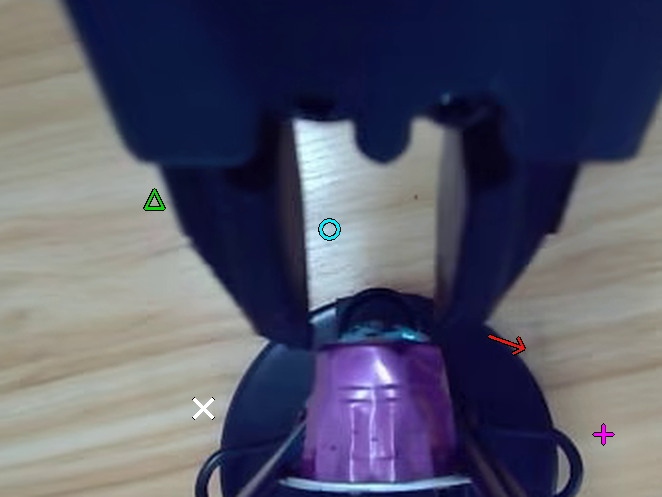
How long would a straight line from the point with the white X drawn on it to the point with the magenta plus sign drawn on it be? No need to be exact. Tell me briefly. ~136 millimeters
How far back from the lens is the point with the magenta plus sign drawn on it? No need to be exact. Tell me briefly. Roughly 186 millimeters from the viewpoint.
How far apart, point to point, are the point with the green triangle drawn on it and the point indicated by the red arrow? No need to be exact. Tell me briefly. Around 137 millimeters.
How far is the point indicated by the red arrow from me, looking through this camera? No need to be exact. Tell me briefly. Roughly 193 millimeters.
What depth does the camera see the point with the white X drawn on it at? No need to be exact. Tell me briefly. About 202 millimeters from the camera.
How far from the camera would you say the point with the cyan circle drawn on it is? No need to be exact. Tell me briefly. Maybe 205 millimeters.
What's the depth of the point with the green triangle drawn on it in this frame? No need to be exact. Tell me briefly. 212 millimeters or so.
